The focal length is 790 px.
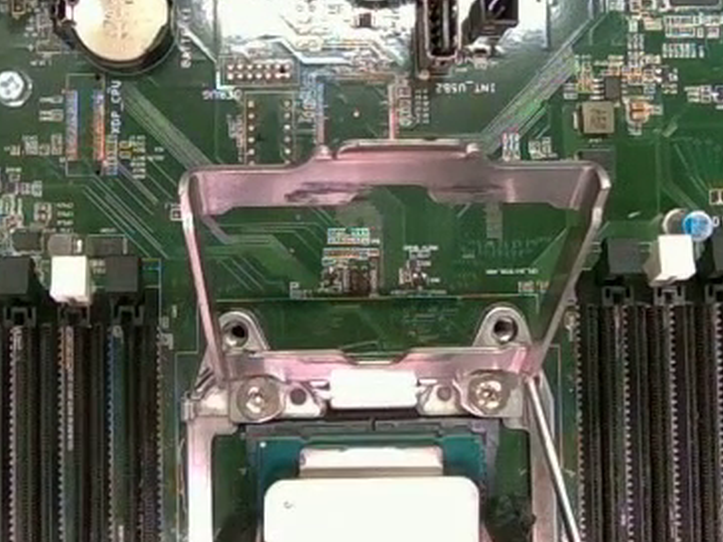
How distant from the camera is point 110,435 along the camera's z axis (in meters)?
0.161

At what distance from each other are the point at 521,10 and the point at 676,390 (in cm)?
8.6

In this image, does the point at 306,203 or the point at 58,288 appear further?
the point at 306,203

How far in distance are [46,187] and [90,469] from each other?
0.059 metres

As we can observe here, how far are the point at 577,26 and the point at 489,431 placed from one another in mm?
88

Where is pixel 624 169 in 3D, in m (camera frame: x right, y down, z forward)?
(0.056, -0.022, 0.170)

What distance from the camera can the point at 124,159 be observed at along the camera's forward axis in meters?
0.163

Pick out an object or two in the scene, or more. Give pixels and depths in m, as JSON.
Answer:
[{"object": "coin cell battery", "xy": [122, 16], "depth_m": 0.158}]

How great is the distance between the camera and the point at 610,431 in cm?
16.8

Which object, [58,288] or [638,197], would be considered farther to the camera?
[638,197]

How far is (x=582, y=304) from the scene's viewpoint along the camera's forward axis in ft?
0.551

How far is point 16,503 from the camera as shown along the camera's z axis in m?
0.160

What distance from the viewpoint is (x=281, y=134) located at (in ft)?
0.543

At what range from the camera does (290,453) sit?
0.158 metres

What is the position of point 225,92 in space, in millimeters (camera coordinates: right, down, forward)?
(-29, -38, 164)

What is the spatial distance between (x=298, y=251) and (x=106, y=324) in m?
0.042

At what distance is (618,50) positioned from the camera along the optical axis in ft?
0.558
